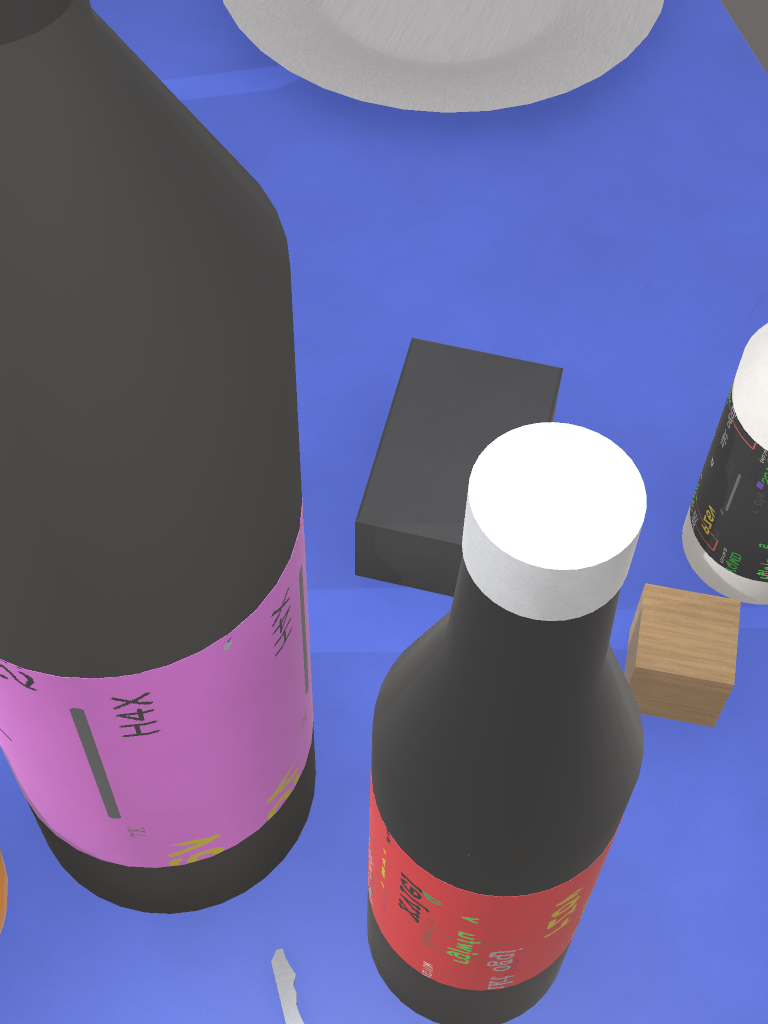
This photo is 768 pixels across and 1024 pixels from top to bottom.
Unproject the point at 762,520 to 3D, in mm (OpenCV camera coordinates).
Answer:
(119, 3, 463)

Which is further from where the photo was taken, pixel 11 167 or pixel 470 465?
pixel 470 465

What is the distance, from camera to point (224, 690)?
33.5 cm

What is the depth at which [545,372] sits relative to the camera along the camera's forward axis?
0.511m

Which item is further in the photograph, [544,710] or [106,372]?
[544,710]

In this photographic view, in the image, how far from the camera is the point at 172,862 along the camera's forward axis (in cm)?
40.5

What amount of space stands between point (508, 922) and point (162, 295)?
0.178m

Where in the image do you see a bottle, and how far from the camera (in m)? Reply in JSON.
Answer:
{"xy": [507, 735], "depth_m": 0.286}

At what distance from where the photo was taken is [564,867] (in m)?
0.319

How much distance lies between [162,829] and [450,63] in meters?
0.394

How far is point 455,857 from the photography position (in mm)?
314

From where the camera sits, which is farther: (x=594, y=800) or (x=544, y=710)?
(x=594, y=800)

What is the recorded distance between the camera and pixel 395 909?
368 mm

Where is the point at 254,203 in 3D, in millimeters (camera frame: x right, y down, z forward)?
(-23, -56, 266)

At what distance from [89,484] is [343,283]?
340 mm

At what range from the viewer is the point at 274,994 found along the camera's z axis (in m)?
0.427

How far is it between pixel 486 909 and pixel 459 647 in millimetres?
86

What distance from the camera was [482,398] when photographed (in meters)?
0.504
